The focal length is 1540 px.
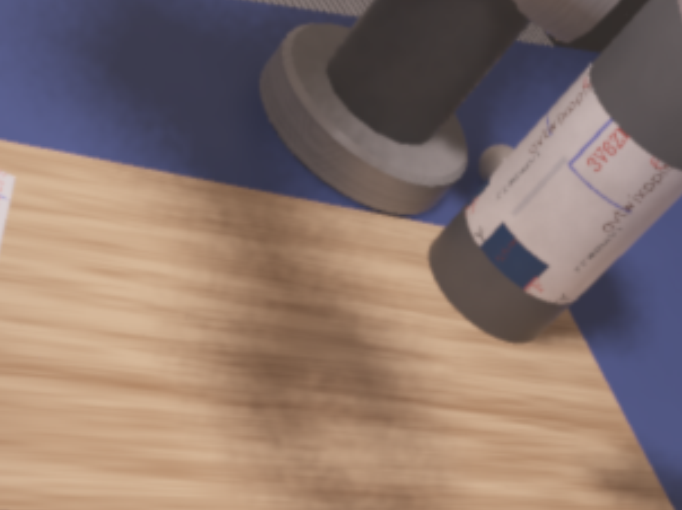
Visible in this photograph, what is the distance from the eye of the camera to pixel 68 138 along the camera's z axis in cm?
82.0

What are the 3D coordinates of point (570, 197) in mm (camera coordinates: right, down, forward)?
(128, -32, 863)

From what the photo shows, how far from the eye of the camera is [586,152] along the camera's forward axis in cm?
85.1

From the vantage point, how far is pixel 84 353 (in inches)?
28.17

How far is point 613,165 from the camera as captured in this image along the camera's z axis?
84.6 cm

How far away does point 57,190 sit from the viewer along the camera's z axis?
78.3 cm

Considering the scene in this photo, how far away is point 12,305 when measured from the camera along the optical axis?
70.9cm

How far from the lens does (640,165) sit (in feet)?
2.76

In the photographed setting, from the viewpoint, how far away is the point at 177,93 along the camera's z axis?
0.91 metres

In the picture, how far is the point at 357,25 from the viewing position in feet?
3.08
